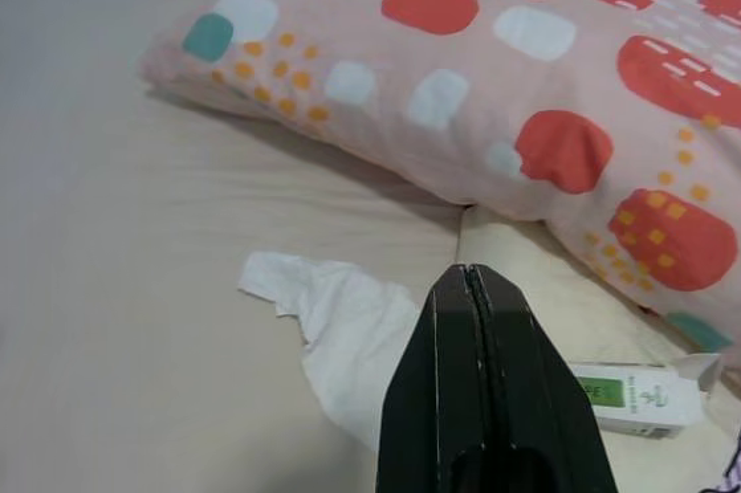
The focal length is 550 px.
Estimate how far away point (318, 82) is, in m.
0.407
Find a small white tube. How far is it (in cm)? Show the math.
Position in the image: (640, 395)
Edge pixels: (646, 364), (652, 437)
Span in pixels = √((652 − 646)² + (437 − 364)²) = 73 px
Actual span ≈ 4.3 cm
Depth = focal length × actual span ÷ span in pixels = 550 × 4.3 ÷ 73 = 32.4 cm
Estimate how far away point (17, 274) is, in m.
0.415
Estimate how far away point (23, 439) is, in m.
0.345
